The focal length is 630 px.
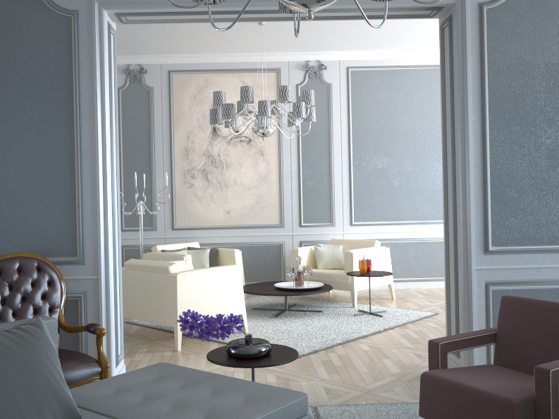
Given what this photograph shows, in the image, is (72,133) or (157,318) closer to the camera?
(72,133)

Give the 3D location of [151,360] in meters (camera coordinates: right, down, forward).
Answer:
(-0.87, 1.03, 4.24)

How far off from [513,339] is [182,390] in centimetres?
146

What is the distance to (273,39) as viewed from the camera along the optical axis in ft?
21.3

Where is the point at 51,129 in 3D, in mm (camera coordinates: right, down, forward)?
(-1290, -455, 3483)

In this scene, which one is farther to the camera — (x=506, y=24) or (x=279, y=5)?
(x=506, y=24)

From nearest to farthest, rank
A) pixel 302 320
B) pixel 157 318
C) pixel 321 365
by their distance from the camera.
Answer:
pixel 321 365 → pixel 157 318 → pixel 302 320

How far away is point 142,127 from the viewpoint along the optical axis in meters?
7.11

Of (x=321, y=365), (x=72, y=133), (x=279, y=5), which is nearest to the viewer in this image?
(x=279, y=5)

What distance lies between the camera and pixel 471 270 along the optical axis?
11.9ft

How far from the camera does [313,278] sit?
6.39 m

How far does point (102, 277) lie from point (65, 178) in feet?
1.96

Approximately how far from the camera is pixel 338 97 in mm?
7236

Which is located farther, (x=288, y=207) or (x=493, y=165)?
(x=288, y=207)

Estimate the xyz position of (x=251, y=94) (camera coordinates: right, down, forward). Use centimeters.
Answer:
(-24, -100, 537)

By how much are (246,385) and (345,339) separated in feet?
7.87

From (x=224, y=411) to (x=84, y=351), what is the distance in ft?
5.42

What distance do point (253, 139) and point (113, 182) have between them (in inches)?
146

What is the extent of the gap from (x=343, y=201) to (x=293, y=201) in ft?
1.90

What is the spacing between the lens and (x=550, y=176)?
366cm

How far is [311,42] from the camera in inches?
263

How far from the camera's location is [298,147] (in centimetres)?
721

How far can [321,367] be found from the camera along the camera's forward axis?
4031 millimetres
